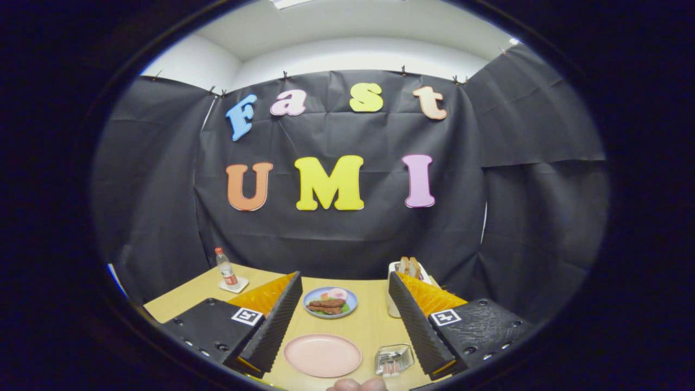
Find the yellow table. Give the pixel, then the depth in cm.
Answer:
(369,326), 40.8 cm

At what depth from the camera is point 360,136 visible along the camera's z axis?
0.838 meters

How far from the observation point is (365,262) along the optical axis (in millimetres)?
852

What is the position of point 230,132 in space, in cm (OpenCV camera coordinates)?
(-79.4, -49.6, 84.8)

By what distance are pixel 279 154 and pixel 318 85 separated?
0.534m

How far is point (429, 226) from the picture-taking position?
2.787ft

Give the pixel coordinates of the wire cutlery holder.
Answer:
[395, 359]

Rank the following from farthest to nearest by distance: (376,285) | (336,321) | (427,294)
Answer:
(376,285), (336,321), (427,294)

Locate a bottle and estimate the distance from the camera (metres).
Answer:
(226,267), 0.510 metres

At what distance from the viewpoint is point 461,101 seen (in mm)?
743

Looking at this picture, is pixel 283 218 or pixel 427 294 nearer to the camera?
pixel 427 294

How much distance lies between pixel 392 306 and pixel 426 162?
30.02 inches

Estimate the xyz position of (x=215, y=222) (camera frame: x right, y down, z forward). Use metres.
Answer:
(-0.859, 0.170, 0.833)

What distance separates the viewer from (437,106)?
0.784 m

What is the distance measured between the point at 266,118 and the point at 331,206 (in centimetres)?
71.8

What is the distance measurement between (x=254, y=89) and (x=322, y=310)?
4.784 feet

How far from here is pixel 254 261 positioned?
0.858 metres

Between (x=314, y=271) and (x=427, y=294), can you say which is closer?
(x=427, y=294)

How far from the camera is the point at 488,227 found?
734 millimetres

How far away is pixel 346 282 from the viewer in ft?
2.395

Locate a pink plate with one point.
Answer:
(322, 355)
